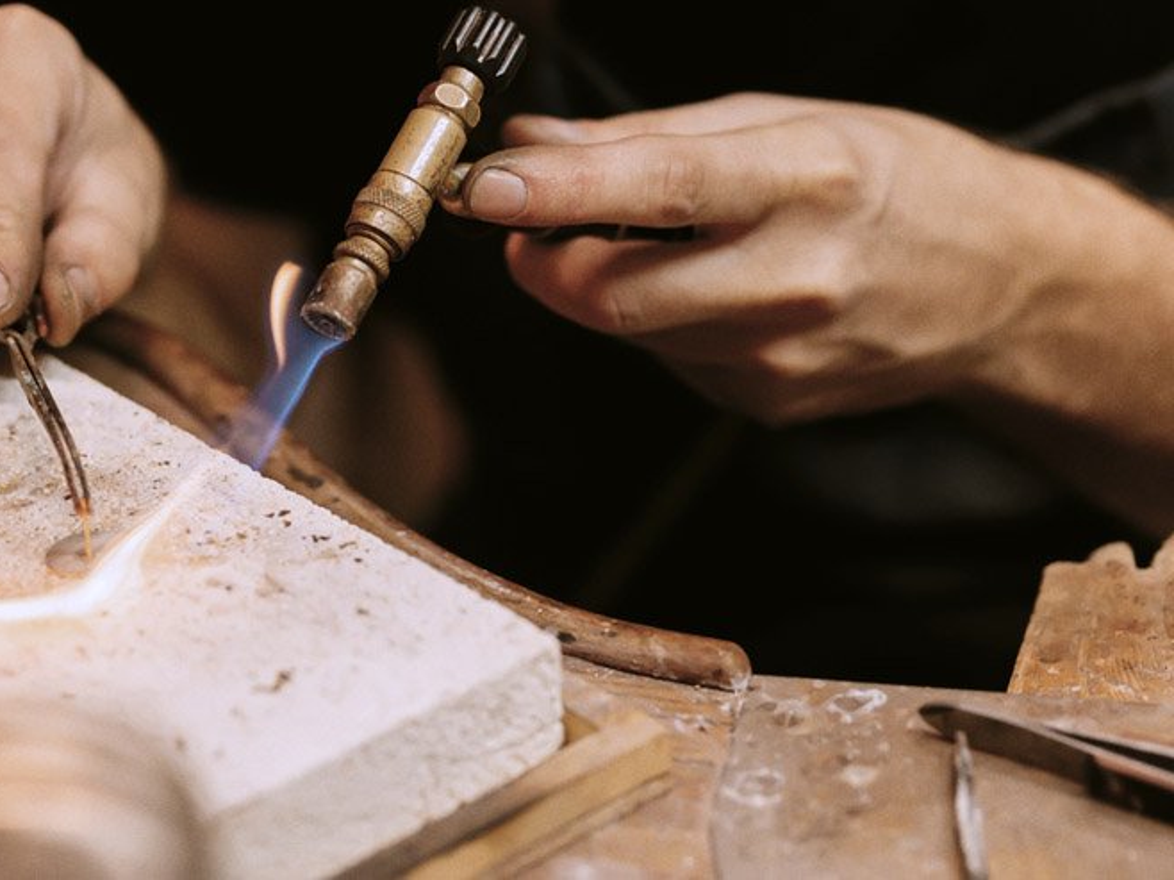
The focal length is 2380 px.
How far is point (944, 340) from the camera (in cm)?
64.7
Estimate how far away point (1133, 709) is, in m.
0.510
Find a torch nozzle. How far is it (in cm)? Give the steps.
Location: (413, 170)
Endpoints: (320, 334), (502, 16)
Apparent size = sqrt((502 - 320)^2 + (334 - 16)^2) = 366 px
Actual size ≈ 7.9 cm
Depth = focal length * actual size / apparent size = 2380 * 7.9 / 366 = 51.4 cm
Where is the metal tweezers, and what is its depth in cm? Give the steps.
Location: (49, 413)
Endpoints: (15, 323), (90, 554)
Apparent size = sqrt((90 - 15)^2 + (554 - 323)^2) = 243 px
Actual size ≈ 5.5 cm
Depth = focal length * actual size / apparent size = 2380 * 5.5 / 243 = 53.9 cm
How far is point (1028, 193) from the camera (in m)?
0.648
